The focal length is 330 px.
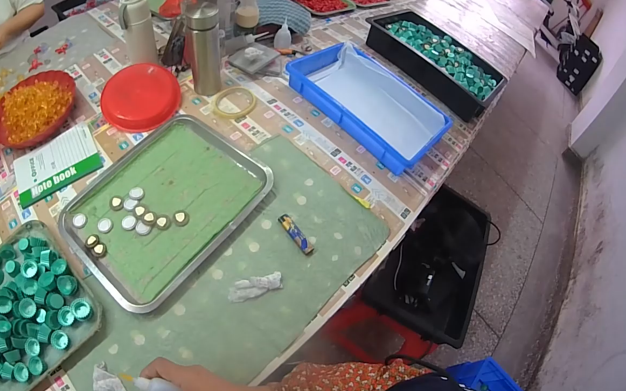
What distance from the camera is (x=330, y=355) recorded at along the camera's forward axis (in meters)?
1.16

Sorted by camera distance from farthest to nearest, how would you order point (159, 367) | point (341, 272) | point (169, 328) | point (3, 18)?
1. point (3, 18)
2. point (341, 272)
3. point (169, 328)
4. point (159, 367)

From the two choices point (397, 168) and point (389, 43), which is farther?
point (389, 43)

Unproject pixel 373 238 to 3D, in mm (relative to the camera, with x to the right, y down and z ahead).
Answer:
(114, 78, 607)

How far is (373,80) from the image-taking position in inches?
33.63

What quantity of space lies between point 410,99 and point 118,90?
707mm

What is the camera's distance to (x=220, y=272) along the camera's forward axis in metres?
0.51

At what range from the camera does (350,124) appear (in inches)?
28.04

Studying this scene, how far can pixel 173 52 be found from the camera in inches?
27.08

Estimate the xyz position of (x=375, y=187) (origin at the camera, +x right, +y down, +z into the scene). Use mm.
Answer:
(129, -15, 674)

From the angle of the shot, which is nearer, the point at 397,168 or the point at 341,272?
the point at 341,272

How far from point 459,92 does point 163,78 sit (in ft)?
2.56

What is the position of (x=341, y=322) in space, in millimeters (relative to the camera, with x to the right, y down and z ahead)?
(126, 489, 1226)

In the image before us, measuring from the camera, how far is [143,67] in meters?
0.64

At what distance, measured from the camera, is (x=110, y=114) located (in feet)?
1.99

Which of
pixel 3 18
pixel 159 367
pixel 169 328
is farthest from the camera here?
pixel 3 18

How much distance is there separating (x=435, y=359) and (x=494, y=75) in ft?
3.79

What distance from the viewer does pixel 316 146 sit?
2.282 feet

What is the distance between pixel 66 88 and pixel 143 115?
0.893 ft

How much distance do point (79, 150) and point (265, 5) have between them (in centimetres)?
64.3

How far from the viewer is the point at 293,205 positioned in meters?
0.61

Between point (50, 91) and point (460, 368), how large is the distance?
166.4 cm

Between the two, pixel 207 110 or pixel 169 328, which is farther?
pixel 207 110
